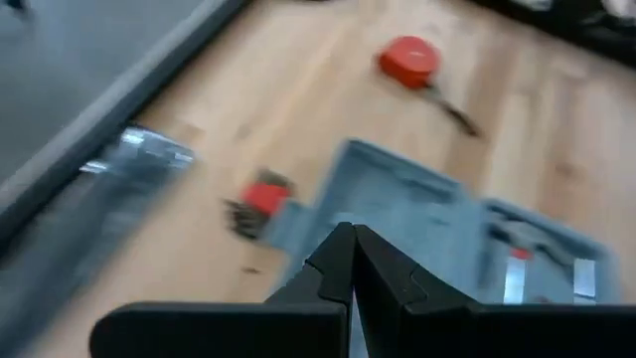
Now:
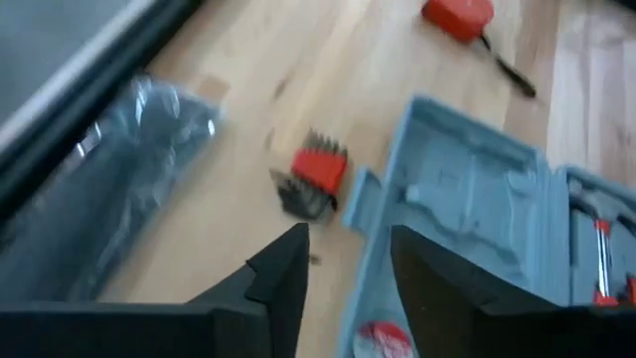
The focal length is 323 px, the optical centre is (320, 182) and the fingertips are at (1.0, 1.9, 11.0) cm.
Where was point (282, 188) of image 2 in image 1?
[234, 215]
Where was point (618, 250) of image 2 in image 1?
[534, 274]
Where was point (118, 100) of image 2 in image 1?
[111, 145]
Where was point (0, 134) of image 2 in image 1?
[27, 167]
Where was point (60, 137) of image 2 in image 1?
[66, 170]
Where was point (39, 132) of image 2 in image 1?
[53, 166]
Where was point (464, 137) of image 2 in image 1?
[395, 172]
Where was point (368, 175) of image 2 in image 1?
[296, 204]
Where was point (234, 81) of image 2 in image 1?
[205, 127]
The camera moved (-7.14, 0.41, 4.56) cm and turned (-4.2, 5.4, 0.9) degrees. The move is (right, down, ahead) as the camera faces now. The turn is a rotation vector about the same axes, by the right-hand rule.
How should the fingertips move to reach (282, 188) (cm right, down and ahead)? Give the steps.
Match in image 1: (234, 215)
Lens distortion: small
With the camera's turn undone = (234, 215) rotated by (4.2, -5.4, -0.9) degrees = (201, 193)
Shift in x = 201 - 282 = -81 px
Pixels from centre = 201 - 320 = -119 px
Depth = (focal length · move right - pixels from centre · move ahead) / shift = (323 · (-7.14) - (-119) · 4.56) / (-81) = (-2306.22 - (-542.64)) / (-81) = -1763.58 / (-81) = 21.8 cm
Right of the camera = (x - centre x) · depth / focal length = (282 - 320) · 21.8 / 323 = -2.6 cm
Down from the camera = (y - centre y) · depth / focal length = (188 - 182) · 21.8 / 323 = 0.4 cm
From the fingertips = (right, down, depth) - fingertips = (-2.6, 0.4, 21.8) - (1.0, 1.9, 11.0) = (-3.6, -1.5, 10.8) cm
Between the fingers? no
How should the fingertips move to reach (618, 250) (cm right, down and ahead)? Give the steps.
Match in image 1: (534, 274)
Lens distortion: small
With the camera's turn undone = (534, 274) rotated by (4.2, -5.4, -0.9) degrees = (491, 242)
Shift in x = 491 - 618 = -127 px
Pixels from centre = 491 - 320 = 171 px
Depth = (focal length · move right - pixels from centre · move ahead) / shift = (323 · (-7.14) - 171 · 4.56) / (-127) = (-2306.22 - 779.76) / (-127) = -3085.98 / (-127) = 24.3 cm
Right of the camera ≈ 22.7 cm
Down from the camera ≈ 5.2 cm
From the fingertips = (right, down, depth) - fingertips = (22.7, 5.2, 24.3) - (1.0, 1.9, 11.0) = (21.7, 3.3, 13.3) cm
Between the fingers? no
